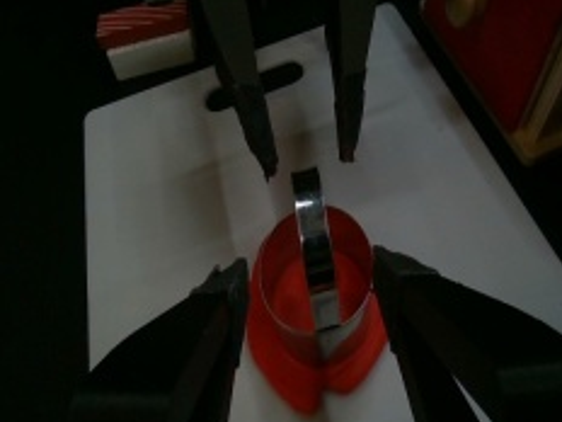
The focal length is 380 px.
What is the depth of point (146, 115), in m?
0.296
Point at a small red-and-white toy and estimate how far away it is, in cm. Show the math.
Pixel: (146, 25)
Endpoints: (104, 48), (189, 30)
Apparent span = √((189 − 104)² + (48 − 30)²) = 87 px
Physical span ≈ 6.9 cm
Distance from the camera = focal length × physical span / apparent span = 380 × 6.9 / 87 = 30.1 cm
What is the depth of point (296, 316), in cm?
21.0
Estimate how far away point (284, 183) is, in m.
0.259
